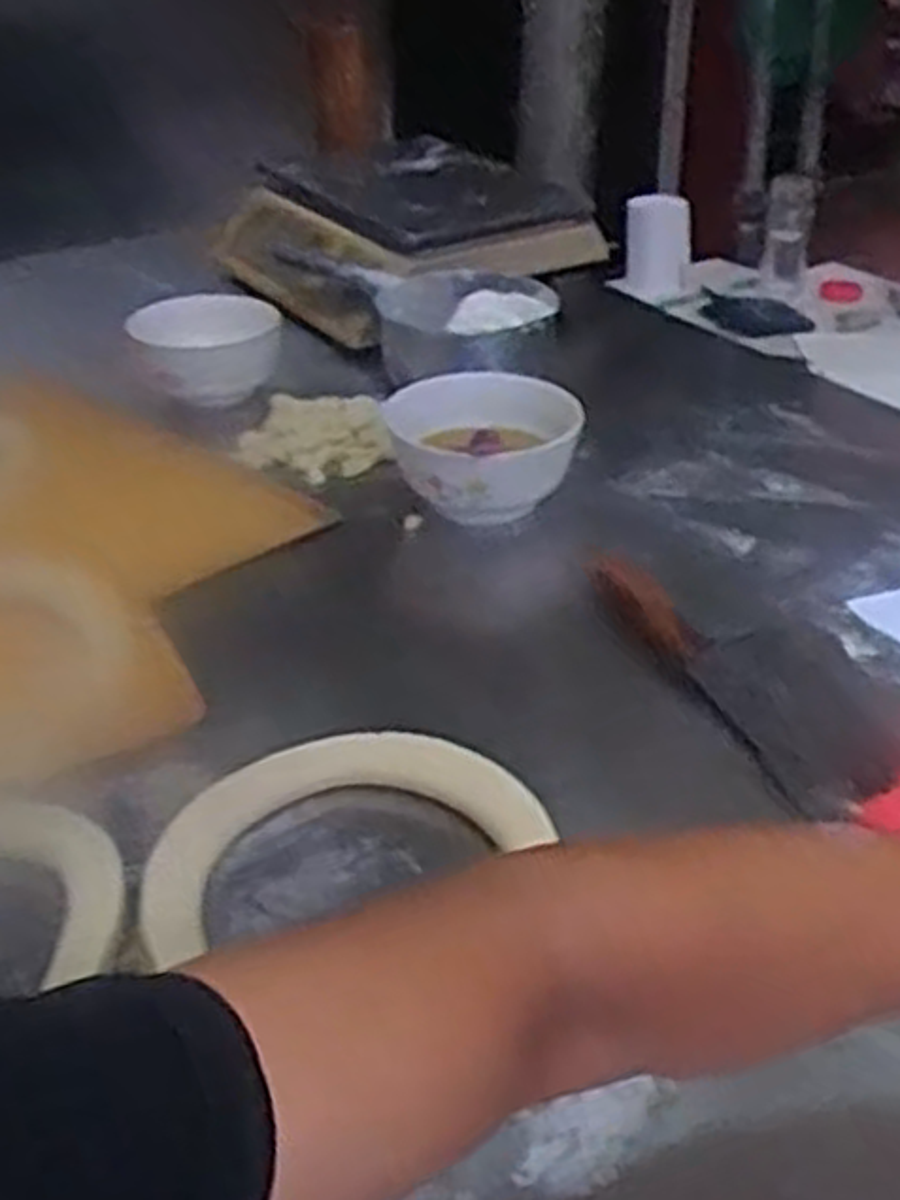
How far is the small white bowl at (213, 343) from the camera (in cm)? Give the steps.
Opposite edges: (124, 330), (282, 330)
Actual size ≈ 14.5 cm
Size in pixels = 282 − 124 = 158 px
Focal length ≈ 1330 px
Distance = focal length × actual size / size in pixels = 1330 × 14.5 / 158 = 122.1 cm
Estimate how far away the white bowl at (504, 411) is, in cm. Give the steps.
Opposite edges: (381, 417), (585, 417)
Actual size ≈ 15.9 cm
Size in pixels = 585 − 381 = 204 px
Distance = focal length × actual size / size in pixels = 1330 × 15.9 / 204 = 103.7 cm
